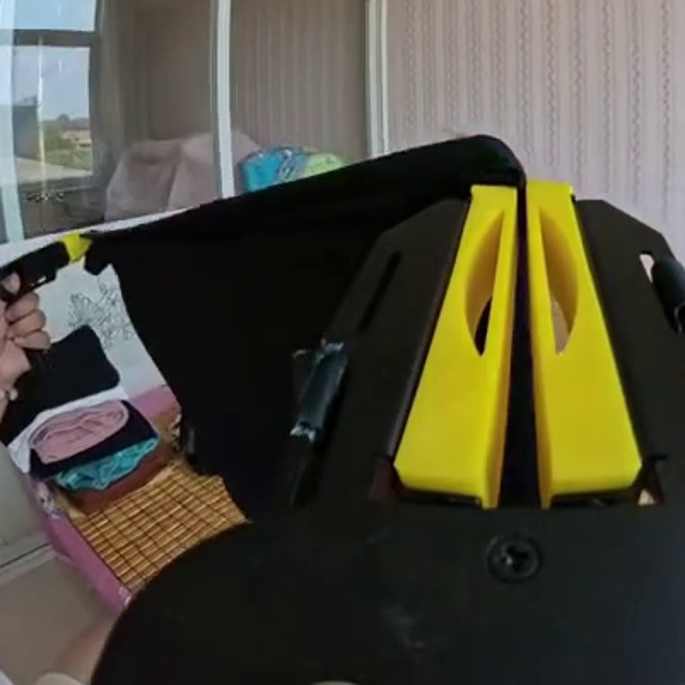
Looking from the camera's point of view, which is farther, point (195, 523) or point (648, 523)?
point (195, 523)

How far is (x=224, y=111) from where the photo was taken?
1.763 meters

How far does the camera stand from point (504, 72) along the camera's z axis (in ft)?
5.877

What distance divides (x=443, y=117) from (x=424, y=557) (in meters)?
2.340

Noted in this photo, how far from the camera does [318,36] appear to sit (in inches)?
81.24

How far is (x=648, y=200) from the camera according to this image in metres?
1.621

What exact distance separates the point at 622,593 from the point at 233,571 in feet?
0.146

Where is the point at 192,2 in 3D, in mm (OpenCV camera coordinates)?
(-684, -1206, 1562)

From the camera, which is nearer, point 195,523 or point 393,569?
point 393,569

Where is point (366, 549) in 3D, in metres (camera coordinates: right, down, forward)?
(0.001, 0.025, 0.059)

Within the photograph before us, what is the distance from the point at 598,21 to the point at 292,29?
4.638 feet

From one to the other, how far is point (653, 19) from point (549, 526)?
208.2 centimetres

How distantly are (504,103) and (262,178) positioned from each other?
1.148 meters

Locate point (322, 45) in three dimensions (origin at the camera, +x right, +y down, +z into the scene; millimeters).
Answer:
(-185, -1410, 2098)

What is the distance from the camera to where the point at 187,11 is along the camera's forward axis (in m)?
1.571

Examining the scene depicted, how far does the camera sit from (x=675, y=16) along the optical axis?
1212 mm

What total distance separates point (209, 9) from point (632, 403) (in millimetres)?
2085

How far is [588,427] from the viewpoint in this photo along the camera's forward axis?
64 millimetres

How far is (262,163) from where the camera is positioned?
7.192 feet

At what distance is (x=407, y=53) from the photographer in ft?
6.795
